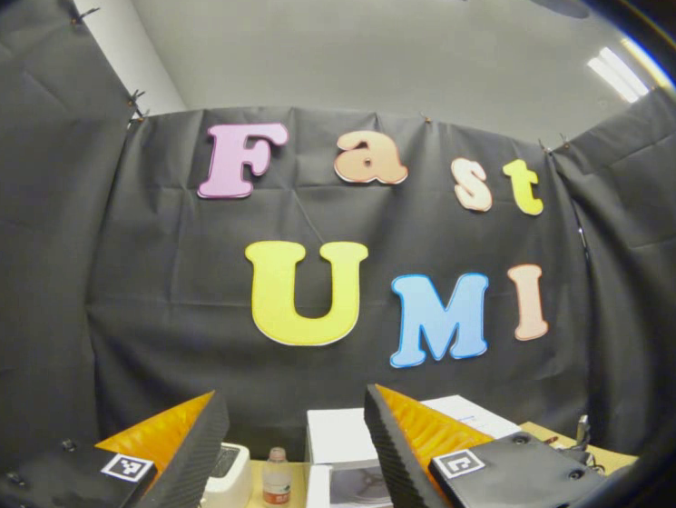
Question: Of the white box near x=225, y=474 and pixel x=260, y=214, which lies nearer to the camera?
Answer: The white box near x=225, y=474.

Question: I'm checking: the small bottle near x=278, y=478 further than 0.28 m from the camera?
Answer: Yep.

Question: How much farther off is pixel x=373, y=263 than the microwave near x=346, y=439 (m)?
Answer: 0.397 m.

Question: What is the distance between the camera and pixel x=376, y=277 (m)?
Answer: 0.850 m.

Question: the depth at pixel x=396, y=84 (m)?
Answer: 1.989 m.

Question: how far is it the small bottle near x=278, y=478 to the microwave near x=346, y=439
[m]
Answer: 0.173 m.

